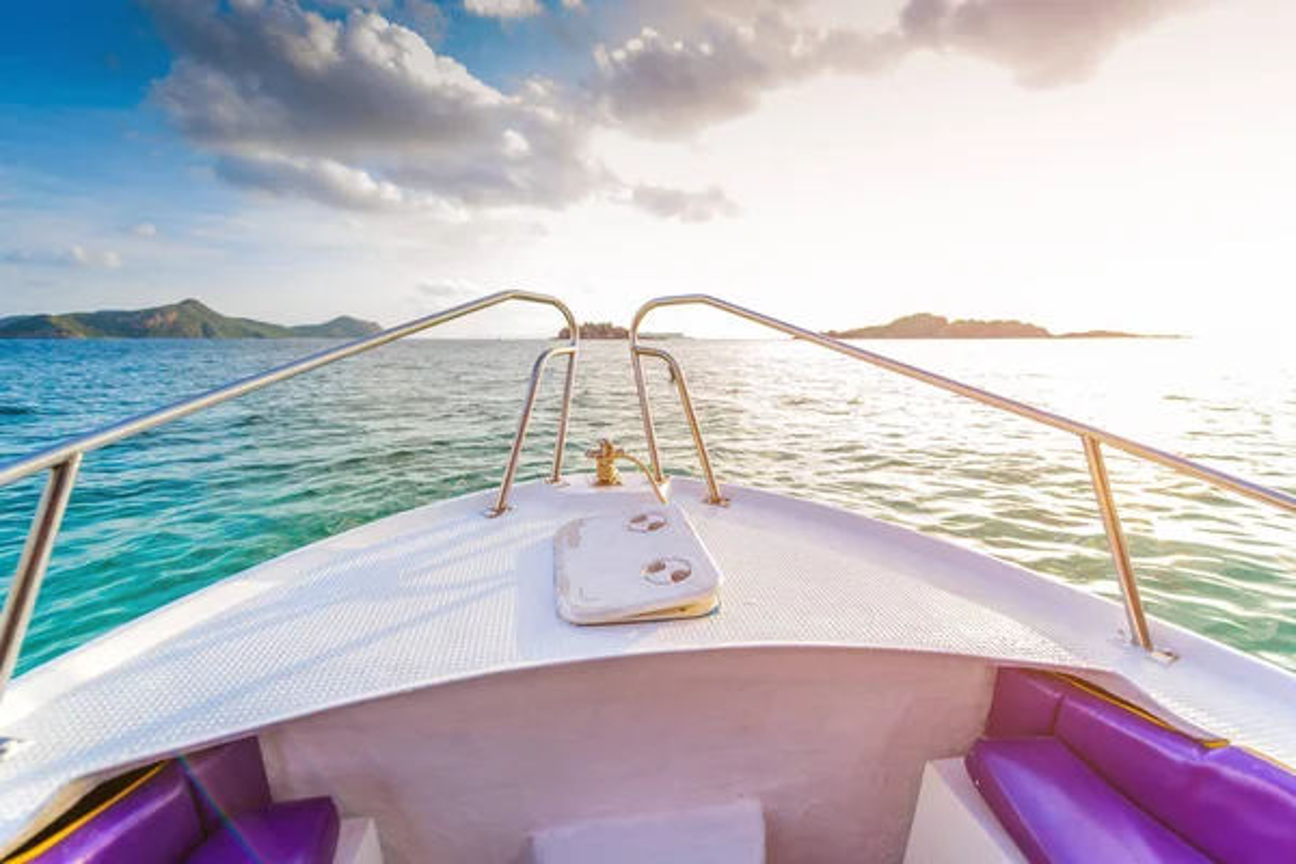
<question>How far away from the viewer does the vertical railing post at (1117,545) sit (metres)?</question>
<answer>Roughly 1.283 metres.</answer>
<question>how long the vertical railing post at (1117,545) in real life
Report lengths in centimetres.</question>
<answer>Roughly 43.0 centimetres.</answer>
